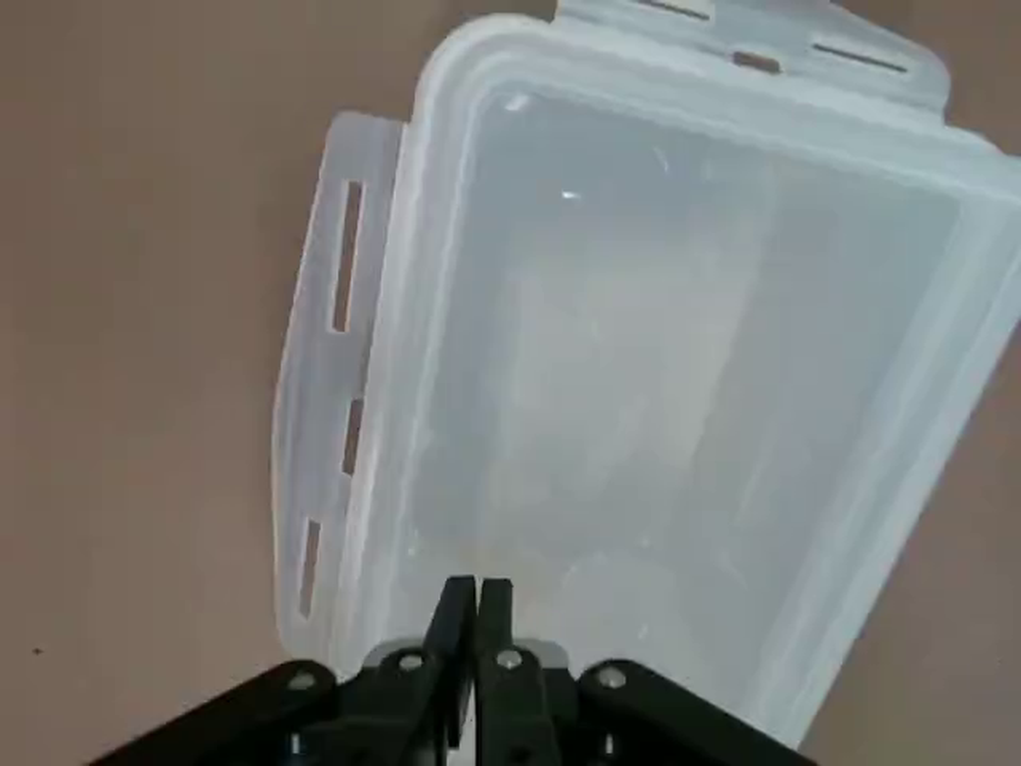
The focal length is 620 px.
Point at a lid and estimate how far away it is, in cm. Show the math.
Pixel: (699, 296)
Edge pixels: (298, 290), (975, 400)
Apparent size = sqrt((975 - 298)^2 + (400 - 290)^2) = 686 px
True size: about 28.0 cm
Depth = focal length * true size / apparent size = 620 * 28.0 / 686 = 25.3 cm
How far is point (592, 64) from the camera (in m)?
0.150
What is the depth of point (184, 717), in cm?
9.5
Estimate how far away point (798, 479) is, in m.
0.296
